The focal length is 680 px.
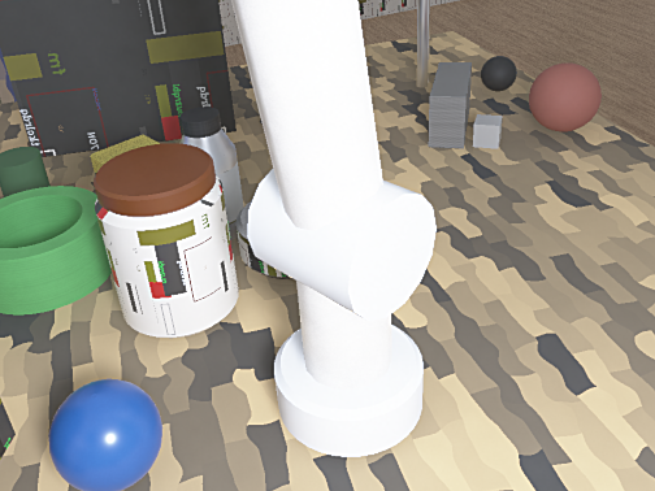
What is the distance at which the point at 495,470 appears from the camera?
36.1 centimetres

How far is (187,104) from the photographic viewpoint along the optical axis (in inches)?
27.93

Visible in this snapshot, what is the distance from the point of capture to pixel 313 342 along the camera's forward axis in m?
0.355

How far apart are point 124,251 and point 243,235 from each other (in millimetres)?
106

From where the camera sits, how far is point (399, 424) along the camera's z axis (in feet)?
1.204

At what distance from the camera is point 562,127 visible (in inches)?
26.25

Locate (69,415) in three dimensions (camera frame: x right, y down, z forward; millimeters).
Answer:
(-126, 83, 335)

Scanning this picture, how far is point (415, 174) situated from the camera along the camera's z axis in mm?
631

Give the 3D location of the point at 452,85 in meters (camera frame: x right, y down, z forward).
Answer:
(0.122, -0.157, 0.666)

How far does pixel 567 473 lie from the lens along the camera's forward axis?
35.8 centimetres

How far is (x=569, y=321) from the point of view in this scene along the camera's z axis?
45.3cm

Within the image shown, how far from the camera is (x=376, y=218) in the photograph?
11.66 inches

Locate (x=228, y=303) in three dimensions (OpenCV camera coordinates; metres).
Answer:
(-0.068, 0.039, 0.465)
